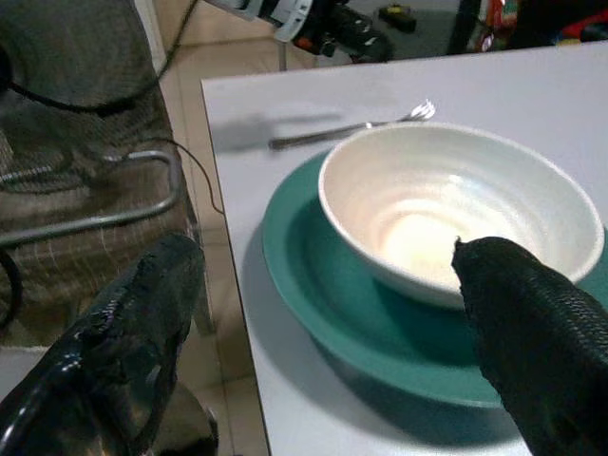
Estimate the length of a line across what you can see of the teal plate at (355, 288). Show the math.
Real size ≈ 16.9 cm
Opposite edges: (274, 195), (456, 404)
Apparent size = √((456 − 274)² + (404 − 195)²) = 277 px
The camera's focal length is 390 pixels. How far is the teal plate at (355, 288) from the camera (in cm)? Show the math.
Distance = focal length × real size ÷ apparent size = 390 × 16.9 ÷ 277 = 23.8 cm
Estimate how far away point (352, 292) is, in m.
0.25
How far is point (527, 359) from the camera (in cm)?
6.9
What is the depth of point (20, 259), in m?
0.62
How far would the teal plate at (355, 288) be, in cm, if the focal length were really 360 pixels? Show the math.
Distance = focal length × real size ÷ apparent size = 360 × 16.9 ÷ 277 = 22.0 cm
